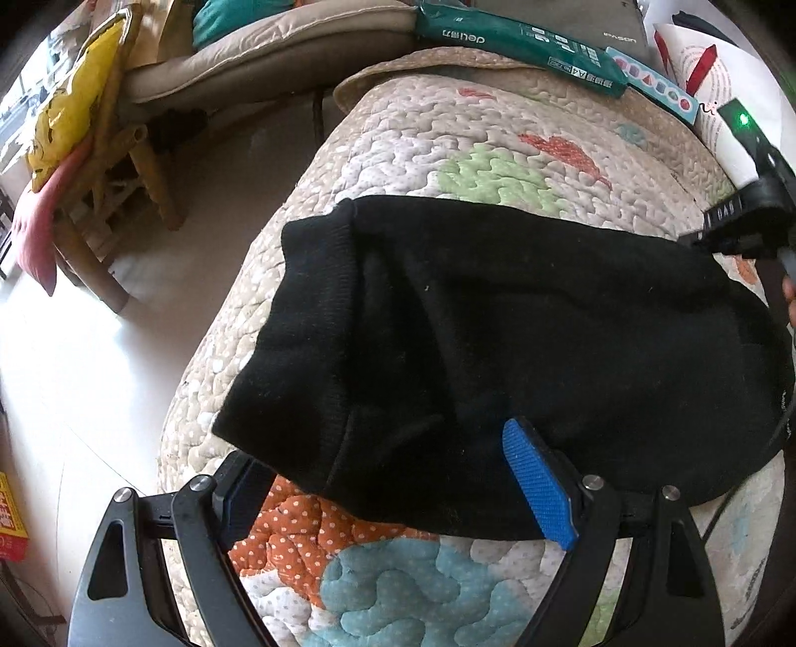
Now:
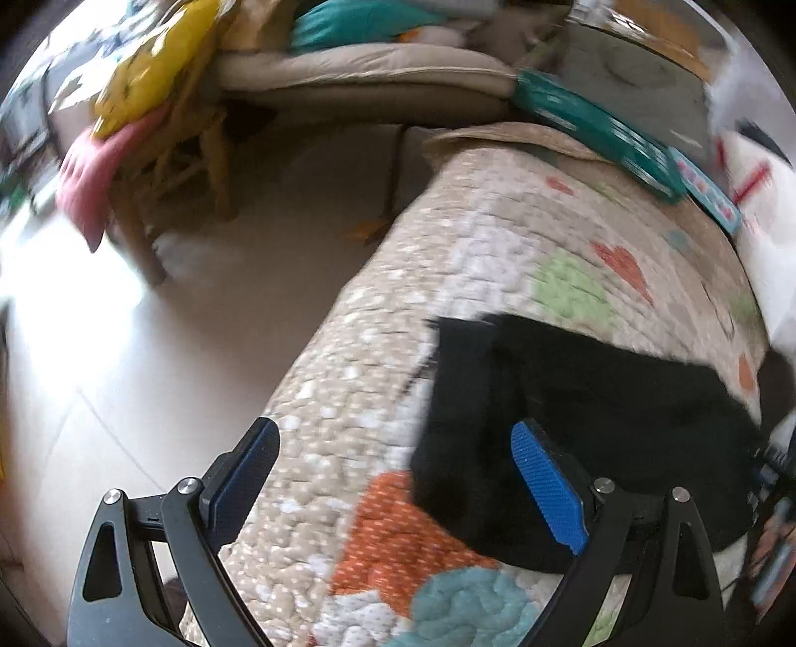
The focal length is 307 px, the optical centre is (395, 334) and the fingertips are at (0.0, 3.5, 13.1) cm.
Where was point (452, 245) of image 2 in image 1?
[345, 165]
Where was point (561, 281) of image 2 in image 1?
[480, 171]
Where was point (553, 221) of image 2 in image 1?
[469, 121]
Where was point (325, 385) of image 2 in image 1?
[221, 340]
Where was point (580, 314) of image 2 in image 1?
[509, 199]
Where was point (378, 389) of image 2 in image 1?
[258, 326]
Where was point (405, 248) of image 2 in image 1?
[302, 184]
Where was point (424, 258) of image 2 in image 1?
[316, 186]
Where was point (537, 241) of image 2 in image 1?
[447, 141]
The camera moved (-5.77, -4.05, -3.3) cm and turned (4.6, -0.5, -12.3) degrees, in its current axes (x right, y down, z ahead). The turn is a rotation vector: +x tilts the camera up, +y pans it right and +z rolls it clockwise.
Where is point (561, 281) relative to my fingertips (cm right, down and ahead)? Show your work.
Match in image 1: (480, 171)
Lens distortion: too large to triangulate
Depth by eye ≈ 23.3 cm
Right of the camera ≈ 14.2 cm
Down from the camera ≈ -4.6 cm
From the fingertips = (right, down, depth) − fingertips = (14.2, -4.6, 23.3) − (0.0, 3.5, 13.1) = (14.2, -8.1, 10.2) cm
Is that point where the fingertips would close? no
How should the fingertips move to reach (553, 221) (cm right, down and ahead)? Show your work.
Match in image 1: (469, 121)
Lens distortion: too large to triangulate
Depth by eye ≈ 27.4 cm
Right of the camera ≈ 16.5 cm
Down from the camera ≈ -11.8 cm
From the fingertips = (right, down, depth) − fingertips = (16.5, -11.8, 27.4) − (0.0, 3.5, 13.1) = (16.5, -15.3, 14.3) cm
Is that point where the fingertips would close? no
